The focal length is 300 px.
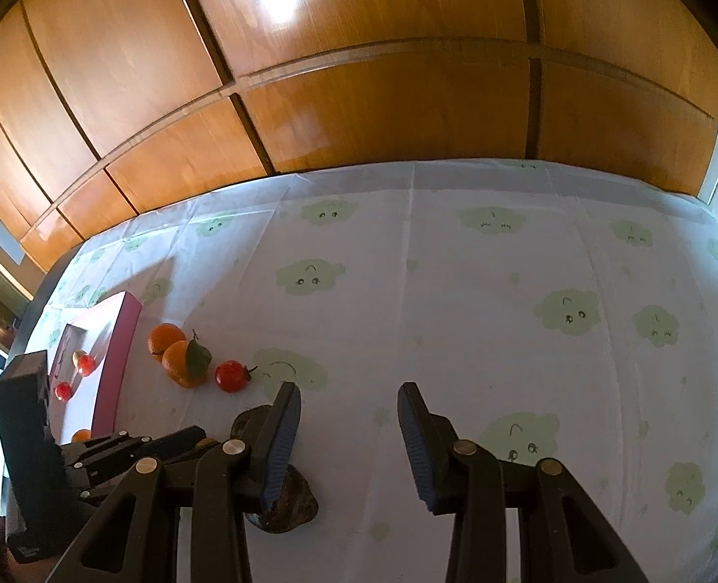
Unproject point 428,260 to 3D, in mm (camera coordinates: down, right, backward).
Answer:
(-28, 62, -262)

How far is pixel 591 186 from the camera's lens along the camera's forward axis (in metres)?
0.283

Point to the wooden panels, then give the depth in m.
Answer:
(355, 91), 0.315 m

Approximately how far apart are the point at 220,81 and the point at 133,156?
0.847 feet

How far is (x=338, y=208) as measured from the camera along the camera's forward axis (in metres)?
0.333

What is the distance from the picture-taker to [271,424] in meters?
0.083

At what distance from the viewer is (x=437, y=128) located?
1.101ft

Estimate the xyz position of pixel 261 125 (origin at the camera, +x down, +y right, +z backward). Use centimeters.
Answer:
(-24.0, -13.6, -36.7)

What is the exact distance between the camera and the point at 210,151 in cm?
40.4

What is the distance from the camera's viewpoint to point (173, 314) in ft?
0.947

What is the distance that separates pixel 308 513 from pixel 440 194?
0.319 meters

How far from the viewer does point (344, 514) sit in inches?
5.96

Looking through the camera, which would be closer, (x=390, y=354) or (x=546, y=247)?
(x=390, y=354)

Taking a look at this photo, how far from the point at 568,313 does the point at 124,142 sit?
695 millimetres

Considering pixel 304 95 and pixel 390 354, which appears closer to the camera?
pixel 390 354

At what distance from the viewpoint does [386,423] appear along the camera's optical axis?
0.186m

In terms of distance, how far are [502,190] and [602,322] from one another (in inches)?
7.24

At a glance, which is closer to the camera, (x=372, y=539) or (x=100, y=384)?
(x=372, y=539)
